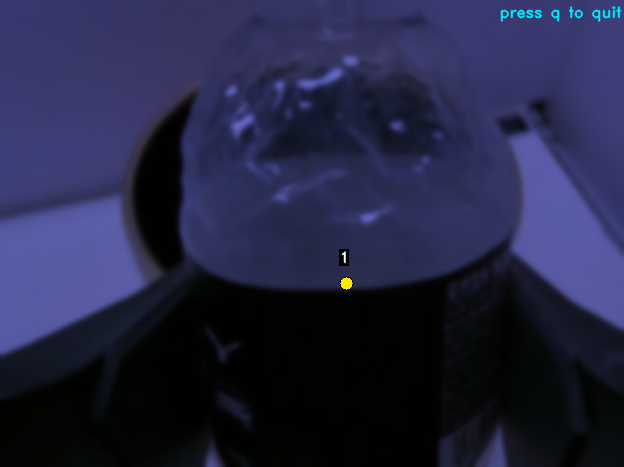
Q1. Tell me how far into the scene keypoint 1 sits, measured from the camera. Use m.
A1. 0.096 meters

